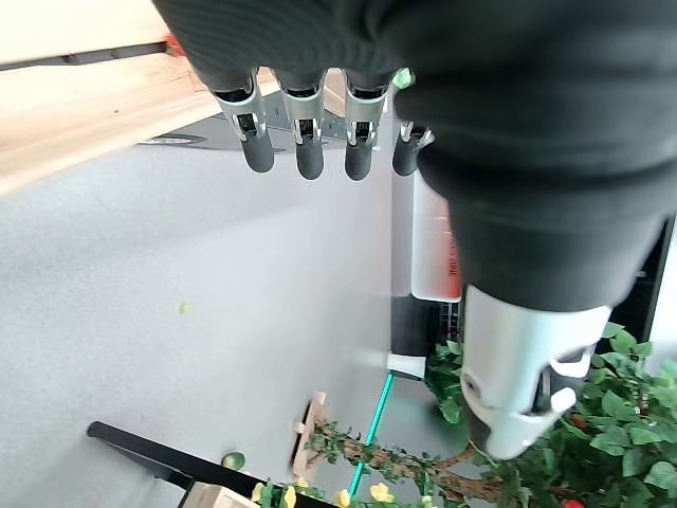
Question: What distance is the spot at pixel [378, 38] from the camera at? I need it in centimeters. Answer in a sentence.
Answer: I'd estimate 6.3 centimetres.

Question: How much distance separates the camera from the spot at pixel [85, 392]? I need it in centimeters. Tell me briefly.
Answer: Estimated at 79.3 centimetres.

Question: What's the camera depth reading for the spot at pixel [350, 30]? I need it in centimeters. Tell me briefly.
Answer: 6.7 centimetres.

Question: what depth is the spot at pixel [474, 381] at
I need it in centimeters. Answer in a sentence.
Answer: I'd estimate 9.6 centimetres.

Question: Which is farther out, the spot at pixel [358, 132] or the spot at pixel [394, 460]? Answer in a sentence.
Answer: The spot at pixel [394, 460] is more distant.

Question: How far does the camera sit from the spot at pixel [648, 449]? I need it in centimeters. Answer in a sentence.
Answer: It's roughly 106.2 centimetres from the lens.

